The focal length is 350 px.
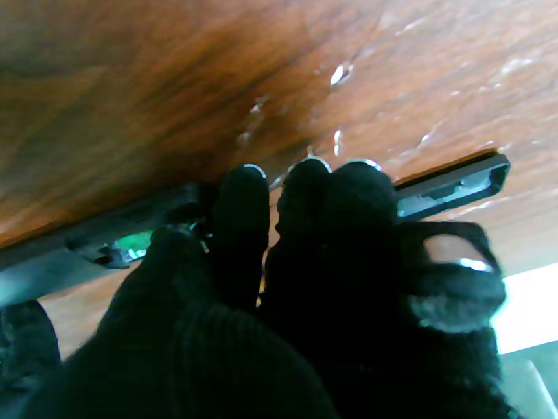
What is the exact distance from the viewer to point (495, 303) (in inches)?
3.01

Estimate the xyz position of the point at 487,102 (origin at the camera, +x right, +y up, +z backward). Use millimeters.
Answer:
(74, 38, -131)

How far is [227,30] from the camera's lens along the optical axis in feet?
0.275

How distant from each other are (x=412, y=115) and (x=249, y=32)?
2.73 inches

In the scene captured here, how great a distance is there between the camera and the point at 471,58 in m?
0.110

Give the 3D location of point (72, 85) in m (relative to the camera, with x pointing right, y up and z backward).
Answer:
(-0.053, 0.031, -0.086)

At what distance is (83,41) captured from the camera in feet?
0.253

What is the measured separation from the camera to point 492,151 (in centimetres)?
16.4

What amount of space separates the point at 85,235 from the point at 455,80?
14.6cm

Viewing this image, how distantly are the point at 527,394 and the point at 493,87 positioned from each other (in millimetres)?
465

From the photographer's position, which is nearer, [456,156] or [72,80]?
[72,80]

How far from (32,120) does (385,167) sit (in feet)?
0.426

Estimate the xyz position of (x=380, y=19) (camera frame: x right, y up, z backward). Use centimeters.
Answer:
(2.5, 4.8, -9.1)

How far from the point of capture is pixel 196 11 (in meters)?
0.078

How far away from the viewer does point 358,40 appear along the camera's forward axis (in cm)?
9.5

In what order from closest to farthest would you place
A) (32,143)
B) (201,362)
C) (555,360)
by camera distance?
1. (201,362)
2. (32,143)
3. (555,360)

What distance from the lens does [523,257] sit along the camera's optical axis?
36.7 centimetres

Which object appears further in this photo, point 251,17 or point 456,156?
point 456,156

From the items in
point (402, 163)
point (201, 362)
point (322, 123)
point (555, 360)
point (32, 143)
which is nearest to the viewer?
point (201, 362)

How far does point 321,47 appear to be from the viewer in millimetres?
94

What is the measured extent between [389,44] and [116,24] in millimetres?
70

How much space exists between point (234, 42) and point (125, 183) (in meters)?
0.067

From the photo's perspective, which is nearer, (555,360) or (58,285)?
(58,285)
